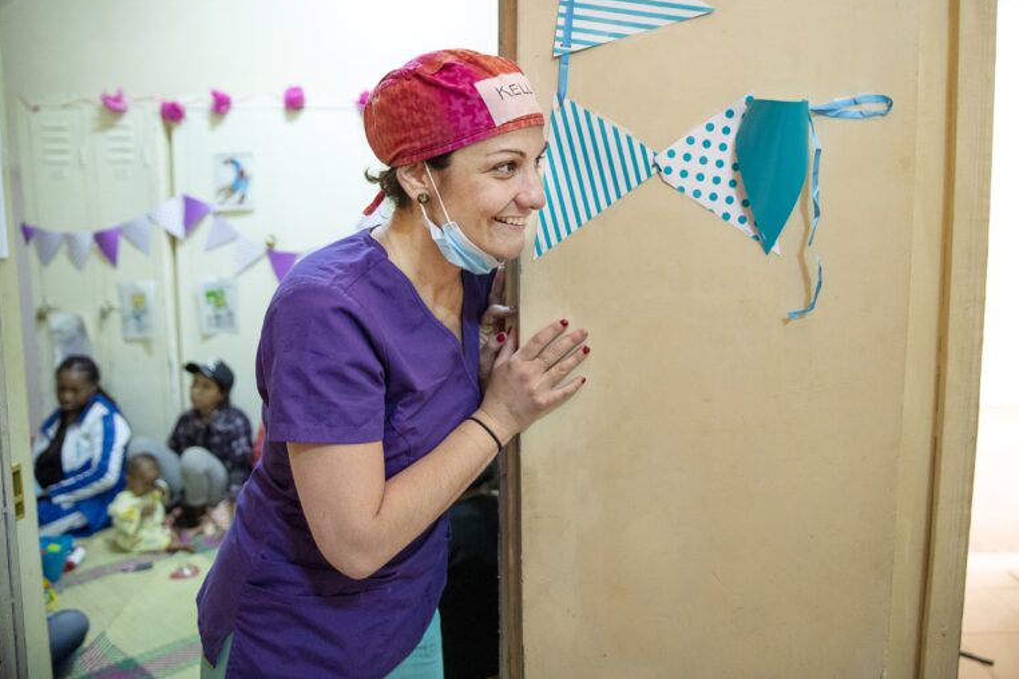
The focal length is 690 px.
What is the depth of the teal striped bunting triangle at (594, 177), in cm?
105.5
